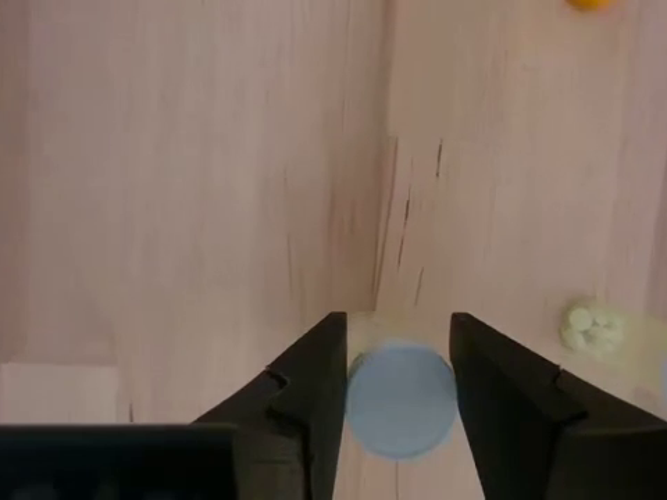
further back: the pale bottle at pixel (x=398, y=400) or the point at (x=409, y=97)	The point at (x=409, y=97)
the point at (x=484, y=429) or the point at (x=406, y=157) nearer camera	The point at (x=484, y=429)
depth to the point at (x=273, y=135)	0.161 m
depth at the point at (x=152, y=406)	0.166 m
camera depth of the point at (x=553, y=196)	0.166 m
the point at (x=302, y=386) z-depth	0.069 m
